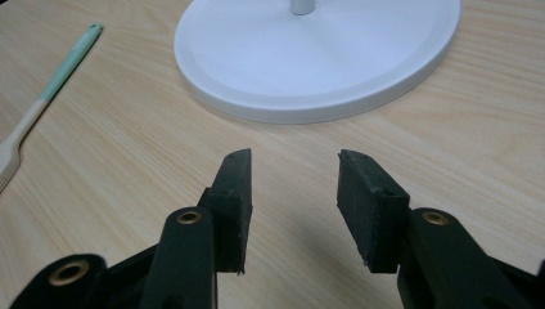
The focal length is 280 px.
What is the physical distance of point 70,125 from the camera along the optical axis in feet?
0.678

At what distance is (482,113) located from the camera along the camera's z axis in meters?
0.148

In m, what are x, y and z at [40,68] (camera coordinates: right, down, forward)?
(-0.217, -0.081, 0.260)

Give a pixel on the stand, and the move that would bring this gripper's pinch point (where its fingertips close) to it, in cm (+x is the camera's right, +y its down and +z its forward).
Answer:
(315, 59), offset (1.9, -7.0, 6.7)

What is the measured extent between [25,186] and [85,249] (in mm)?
77

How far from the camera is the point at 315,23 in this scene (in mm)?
200

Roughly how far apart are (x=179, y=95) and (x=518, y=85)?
0.686ft

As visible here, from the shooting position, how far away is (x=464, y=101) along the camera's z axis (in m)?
0.154

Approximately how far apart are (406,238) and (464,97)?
0.125 metres

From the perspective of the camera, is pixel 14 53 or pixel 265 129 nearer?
pixel 265 129

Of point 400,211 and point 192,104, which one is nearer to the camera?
point 400,211

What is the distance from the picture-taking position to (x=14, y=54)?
11.22 inches

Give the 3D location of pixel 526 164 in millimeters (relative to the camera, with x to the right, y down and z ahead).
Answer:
(119, 4, 129)

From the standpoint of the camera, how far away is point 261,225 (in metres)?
0.138

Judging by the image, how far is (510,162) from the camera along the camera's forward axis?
5.17 inches

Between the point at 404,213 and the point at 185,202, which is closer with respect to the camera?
the point at 404,213

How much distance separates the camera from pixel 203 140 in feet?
0.572

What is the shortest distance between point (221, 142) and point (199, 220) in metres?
0.109
